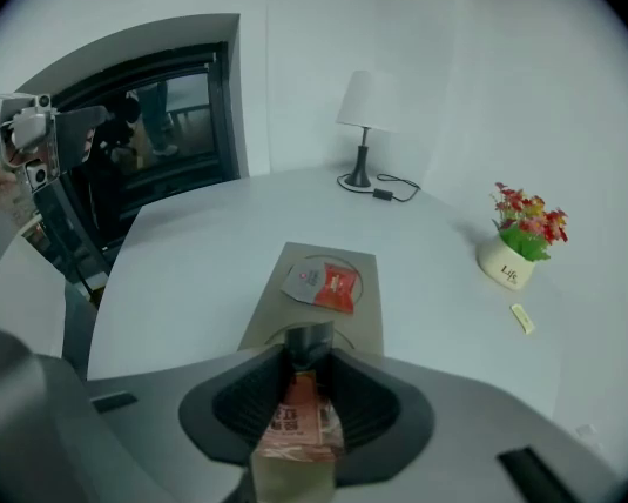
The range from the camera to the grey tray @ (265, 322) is 141 mm.
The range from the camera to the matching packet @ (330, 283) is 176 mm.
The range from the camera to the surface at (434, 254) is 337 mm.
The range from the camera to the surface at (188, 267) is 279 mm.
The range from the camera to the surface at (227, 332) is 197 mm.
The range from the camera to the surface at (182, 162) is 1167 mm.
